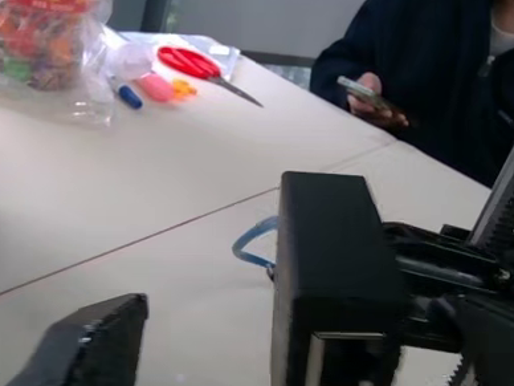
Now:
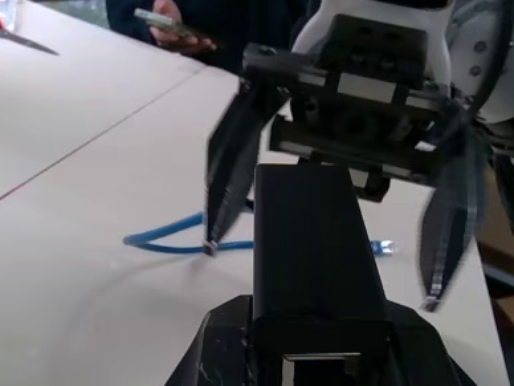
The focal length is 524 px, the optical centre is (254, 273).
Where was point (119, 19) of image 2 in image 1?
[321, 84]
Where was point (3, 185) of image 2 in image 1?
[190, 210]
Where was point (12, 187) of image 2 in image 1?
[197, 214]
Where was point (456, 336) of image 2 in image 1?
out of view
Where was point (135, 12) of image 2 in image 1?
[338, 79]
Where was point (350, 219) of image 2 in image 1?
on the gripper
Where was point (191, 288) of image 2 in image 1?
hidden
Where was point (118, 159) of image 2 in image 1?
hidden
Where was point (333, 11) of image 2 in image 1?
moved
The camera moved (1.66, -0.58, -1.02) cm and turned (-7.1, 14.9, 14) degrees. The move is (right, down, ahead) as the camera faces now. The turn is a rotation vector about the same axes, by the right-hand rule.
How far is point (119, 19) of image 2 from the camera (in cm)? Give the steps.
Same point in image 1: (321, 84)
Lens distortion: small
Without the rotation = (321, 84) rotated by (7.1, -14.9, -14) degrees = (125, 10)
Shift in y = 10 - 19 = -9 px, too small to triangulate
Depth ~ 88.4 cm
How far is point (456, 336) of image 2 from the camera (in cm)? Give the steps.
Same point in image 1: out of view, so can't triangulate
Depth ~ 36.7 cm
